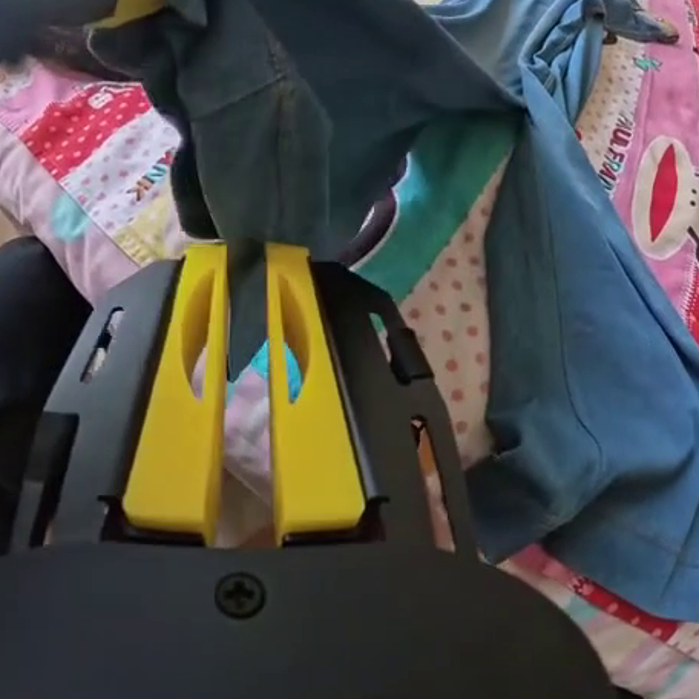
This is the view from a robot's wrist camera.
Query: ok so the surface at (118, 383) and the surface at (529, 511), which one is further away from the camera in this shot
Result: The surface at (529, 511), it's more distant.
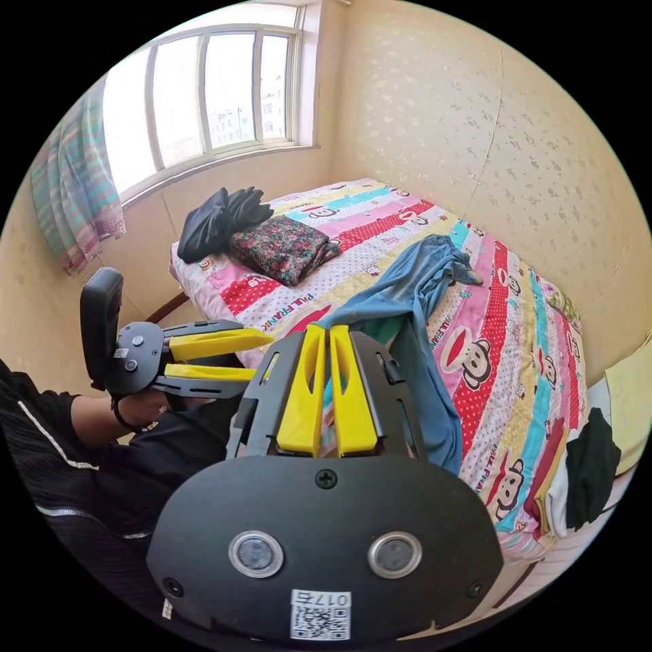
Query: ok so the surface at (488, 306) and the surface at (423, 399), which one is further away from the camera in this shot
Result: The surface at (488, 306), it's more distant.
